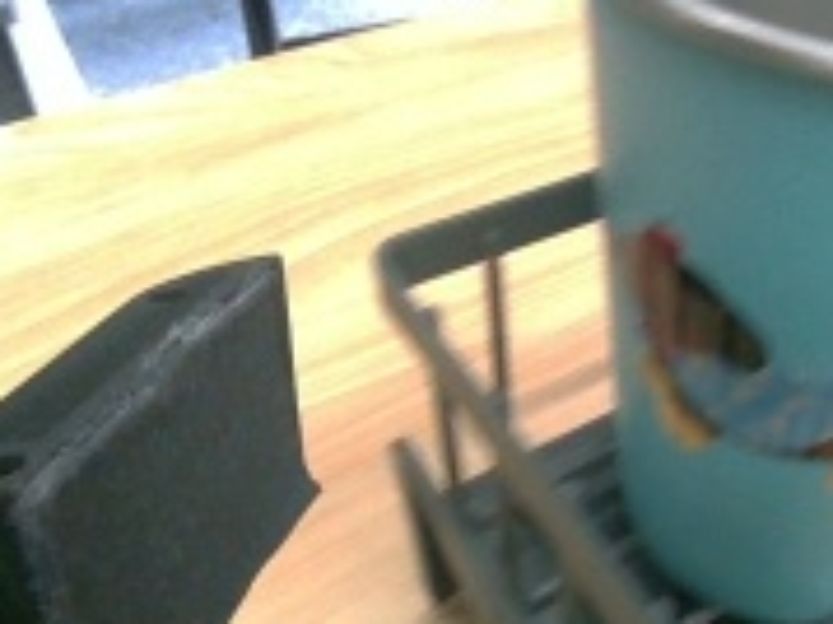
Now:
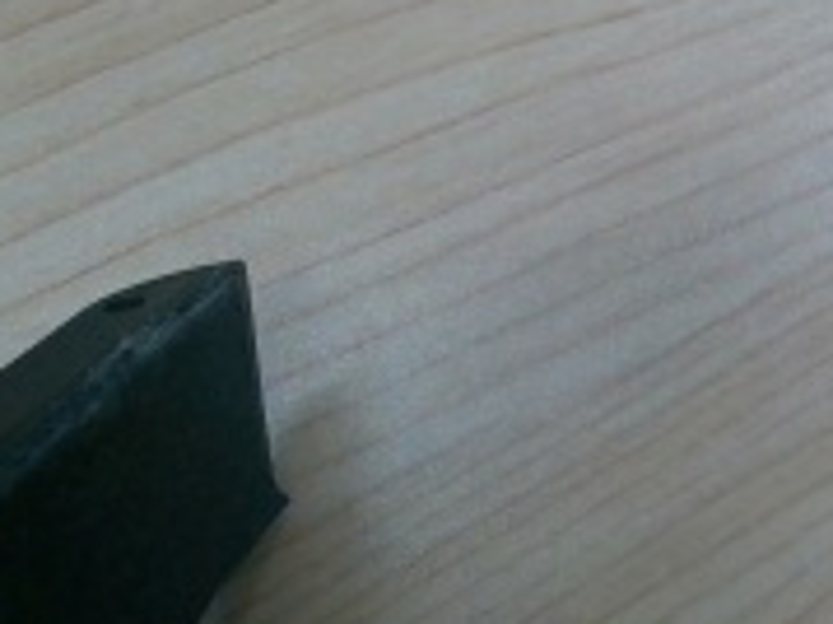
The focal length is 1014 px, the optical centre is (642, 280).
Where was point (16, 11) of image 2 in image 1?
out of view
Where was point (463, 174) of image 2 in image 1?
out of view
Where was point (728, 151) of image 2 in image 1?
out of view
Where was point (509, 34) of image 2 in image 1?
out of view
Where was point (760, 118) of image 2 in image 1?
out of view
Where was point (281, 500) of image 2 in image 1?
on the gripper
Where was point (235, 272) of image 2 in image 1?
on the gripper
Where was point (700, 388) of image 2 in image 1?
out of view
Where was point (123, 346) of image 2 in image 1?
on the gripper
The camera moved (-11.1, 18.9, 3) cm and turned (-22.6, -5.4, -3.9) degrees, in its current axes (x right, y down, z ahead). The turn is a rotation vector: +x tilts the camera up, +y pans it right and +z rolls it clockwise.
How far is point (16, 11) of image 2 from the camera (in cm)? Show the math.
In image 1: out of view, so can't triangulate
Estimated depth ≈ 12.1 cm
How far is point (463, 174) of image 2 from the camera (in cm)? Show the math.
In image 1: out of view, so can't triangulate
Estimated depth ≈ 11.2 cm
